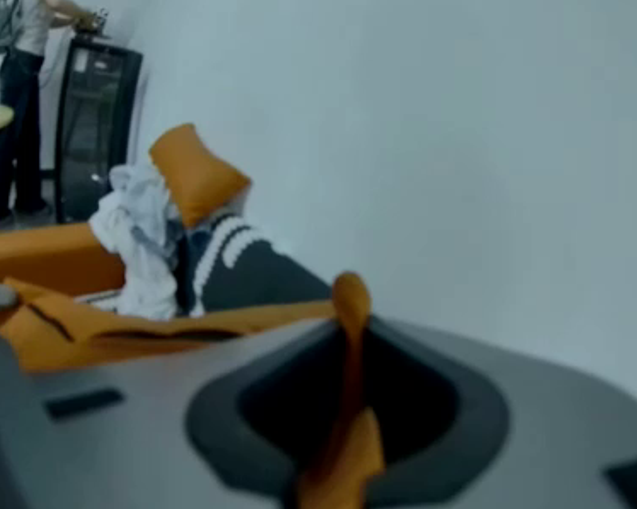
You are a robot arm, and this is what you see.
Q: depth of pixel (280, 147) relative to pixel (542, 240), how much more
A: 9.9in more distance.
Q: What's the camera depth reading for pixel (319, 295)?
A: About 20.6in from the camera.
Q: What is the distance between pixel (280, 147) and the cushion at (198, 174), measured point to point?
A: Around 8.7in, point to point.
Q: Tell me the distance from the viewpoint to the cushion at (198, 174).
A: Maybe 23.3in.
Q: Pixel (387, 220) to pixel (319, 295), how far?
A: 8.0in or so.
Q: If you measured from the camera, would pixel (436, 131) or pixel (387, 220) be closer?
A: That's pixel (436, 131).
